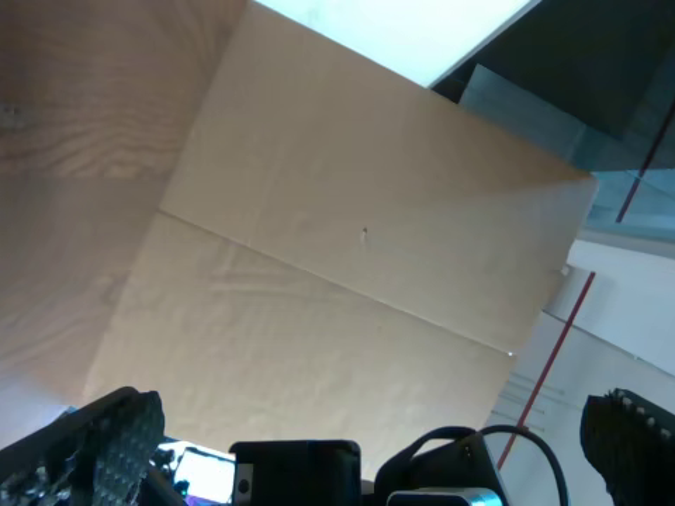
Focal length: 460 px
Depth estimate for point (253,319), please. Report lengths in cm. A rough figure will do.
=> Somewhere near 90 cm.
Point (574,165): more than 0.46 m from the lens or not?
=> Yes.
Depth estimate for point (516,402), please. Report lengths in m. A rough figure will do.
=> It's roughly 3.21 m from the lens.
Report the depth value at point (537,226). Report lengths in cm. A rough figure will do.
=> It's about 90 cm away.
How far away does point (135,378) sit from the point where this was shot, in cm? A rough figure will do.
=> Somewhere near 91 cm.
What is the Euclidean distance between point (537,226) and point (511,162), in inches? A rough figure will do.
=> The distance is about 6 in.
